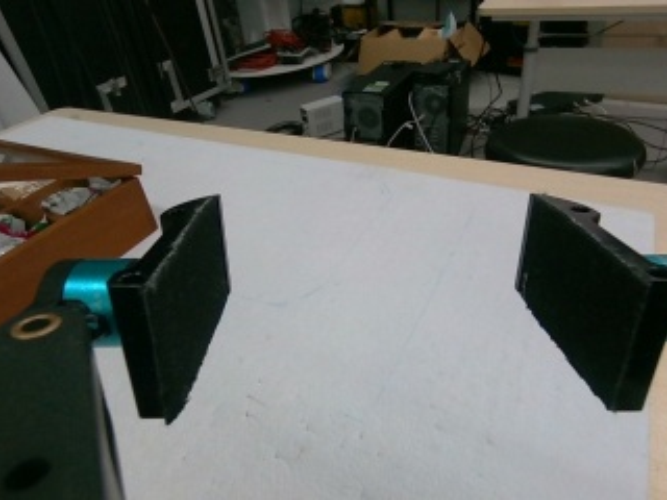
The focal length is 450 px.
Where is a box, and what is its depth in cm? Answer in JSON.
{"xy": [407, 40], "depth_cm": 259.4}
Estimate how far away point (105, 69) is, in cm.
162.6
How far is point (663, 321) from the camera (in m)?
0.07
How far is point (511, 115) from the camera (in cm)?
208.6
